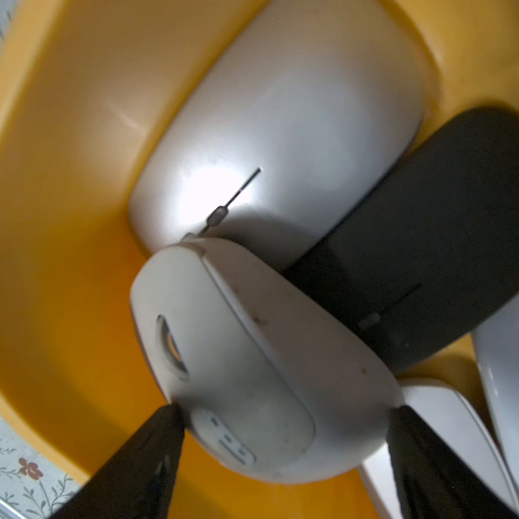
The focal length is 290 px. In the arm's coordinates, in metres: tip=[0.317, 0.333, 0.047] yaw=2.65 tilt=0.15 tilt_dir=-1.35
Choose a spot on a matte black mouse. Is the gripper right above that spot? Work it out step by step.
Matte black mouse: pixel (446, 234)
Where the gripper would land: (291, 421)
Offset right in the image ≈ 0.047 m
Offset up in the image ≈ 0.055 m
Image right, in the arm's axes = (cos(yaw), sin(yaw)) = (cos(2.65), sin(2.65)) = (-0.882, 0.472)
Image up, in the arm's axes = (-sin(yaw), cos(yaw)) = (-0.472, -0.882)
Move = offset right · image right + offset up · image up = 0.047 · (-0.882, 0.472) + 0.055 · (-0.472, -0.882) = (-0.067, -0.026) m
New position = tip + move = (0.317, 0.333) + (-0.067, -0.026) = (0.250, 0.307) m
Distance to move = √((-0.067)² + (-0.026)²) = 0.072 m
Lined up (within 0.02 m)? 0.072 ≥ 0.02, so no
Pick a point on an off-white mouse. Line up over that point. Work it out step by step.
Off-white mouse: pixel (258, 360)
Where the gripper would land: (291, 421)
Offset right in the image ≈ -0.008 m
Offset up in the image ≈ 0.028 m
Image right, in the arm's axes = (cos(yaw), sin(yaw)) = (cos(2.65), sin(2.65)) = (-0.882, 0.472)
Image up, in the arm's axes = (-sin(yaw), cos(yaw)) = (-0.472, -0.882)
Move = offset right · image right + offset up · image up = -0.008 · (-0.882, 0.472) + 0.028 · (-0.472, -0.882) = (-0.006, -0.028) m
New position = tip + move = (0.317, 0.333) + (-0.006, -0.028) = (0.311, 0.305) m
Distance to move = √((-0.006)² + (-0.028)²) = 0.029 m
Lined up already (within 0.02 m)? 0.029 ≥ 0.02, so no
